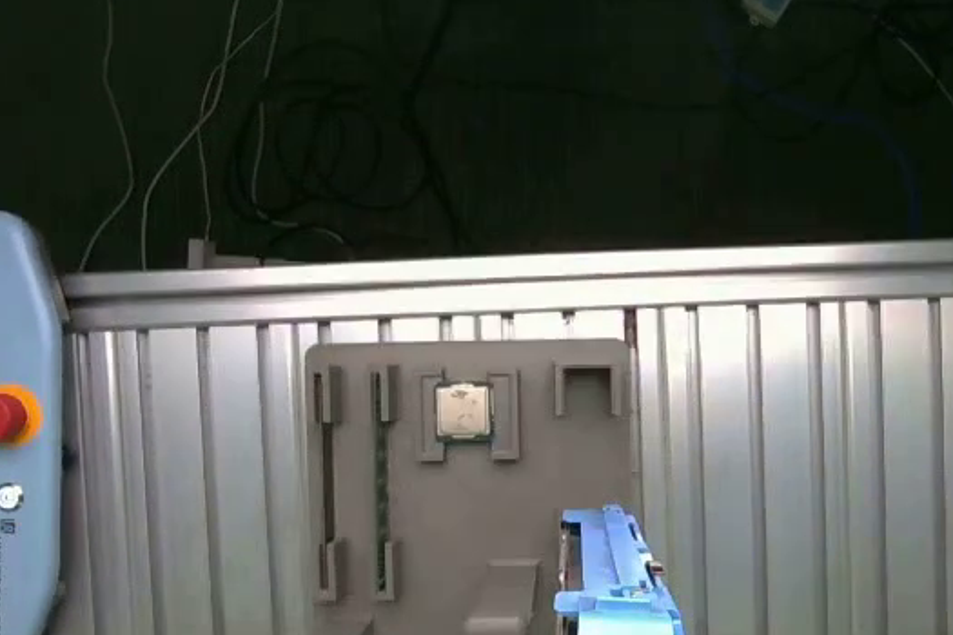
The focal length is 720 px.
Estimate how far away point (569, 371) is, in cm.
44.5
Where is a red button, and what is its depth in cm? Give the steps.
Position in the image: (11, 418)
Edges: (10, 396), (10, 441)
Size in the image = 441 - 396 = 45 px
Actual size ≈ 2.7 cm
Distance from the camera = focal length × actual size / size in the image = 720 × 2.7 / 45 = 43.2 cm
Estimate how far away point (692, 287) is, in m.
0.47
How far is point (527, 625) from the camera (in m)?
0.33
